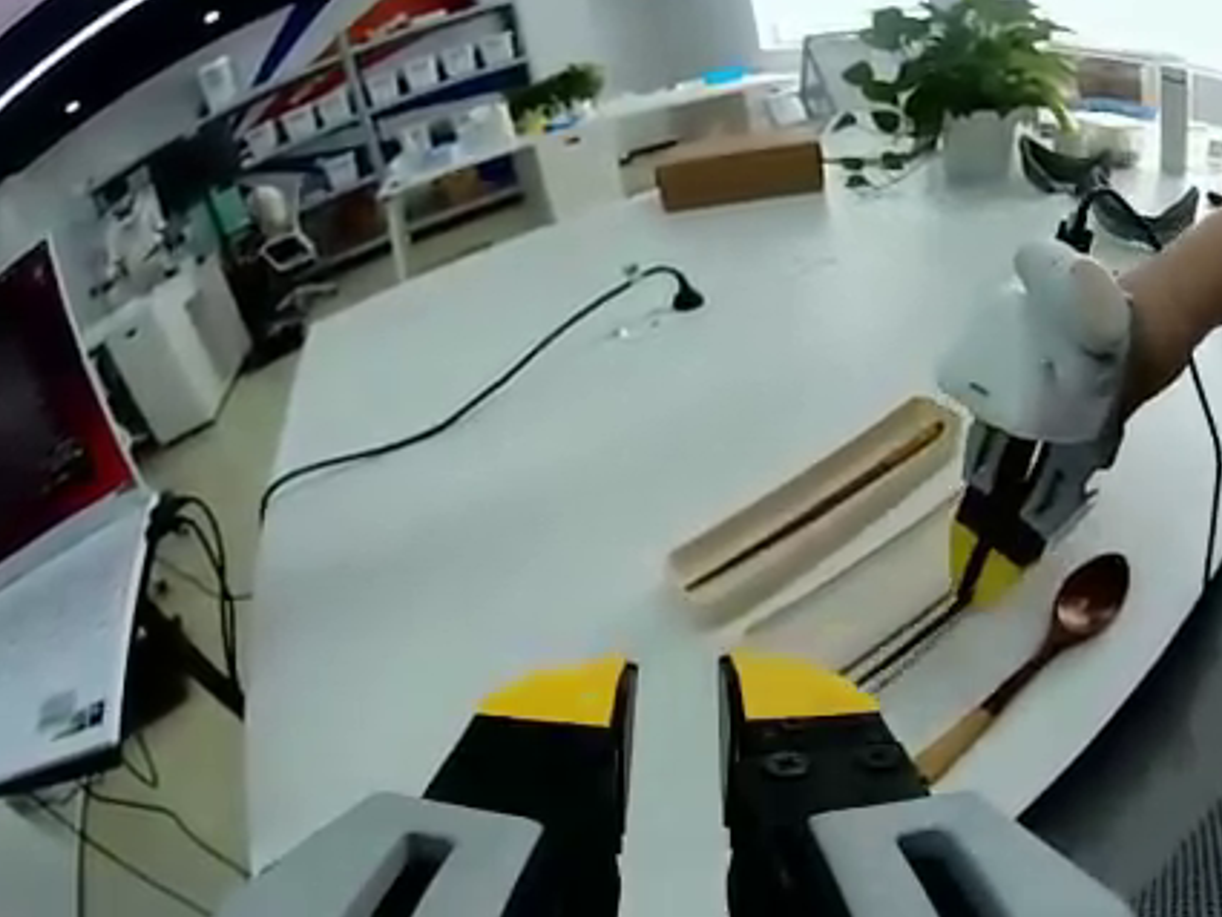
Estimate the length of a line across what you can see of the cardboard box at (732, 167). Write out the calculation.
Actual size ≈ 30.0 cm
Edges: (656, 179), (821, 155)
Size in the image = √((821 − 656)² + (179 − 155)²) = 167 px
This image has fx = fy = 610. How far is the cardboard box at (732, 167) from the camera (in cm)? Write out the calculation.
Distance from the camera = focal length × actual size ÷ size in the image = 610 × 30.0 ÷ 167 = 109.6 cm
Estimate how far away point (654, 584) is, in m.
0.379
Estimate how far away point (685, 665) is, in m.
0.322
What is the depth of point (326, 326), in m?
1.011
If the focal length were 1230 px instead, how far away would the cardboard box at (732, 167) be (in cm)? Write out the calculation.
Distance from the camera = focal length × actual size ÷ size in the image = 1230 × 30.0 ÷ 167 = 221.0 cm
